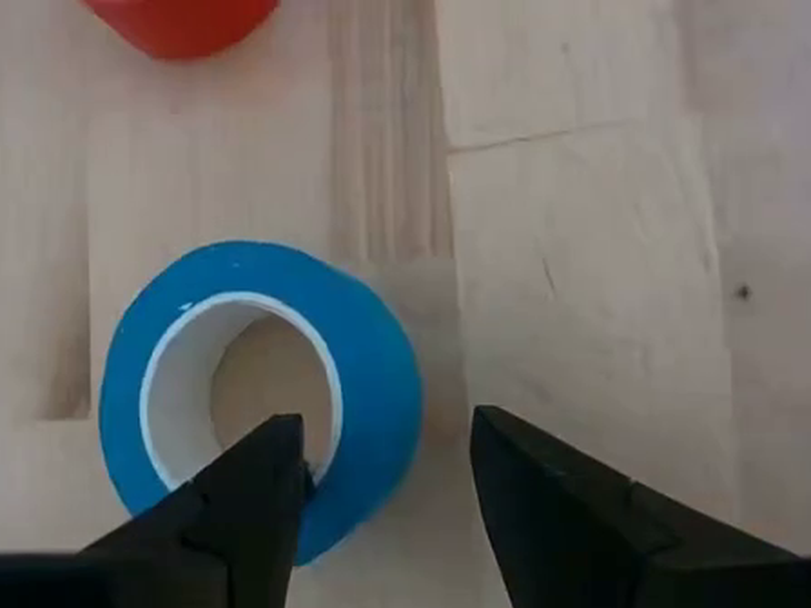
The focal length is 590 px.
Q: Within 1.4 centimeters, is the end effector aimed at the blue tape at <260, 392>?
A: No.
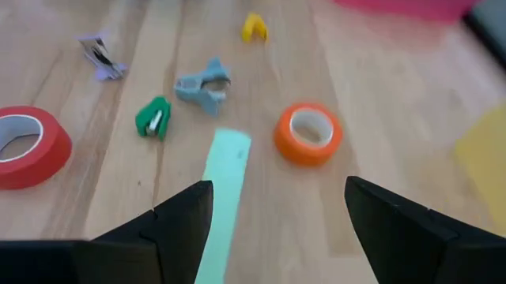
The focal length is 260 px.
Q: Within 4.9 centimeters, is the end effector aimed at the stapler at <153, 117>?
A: No.
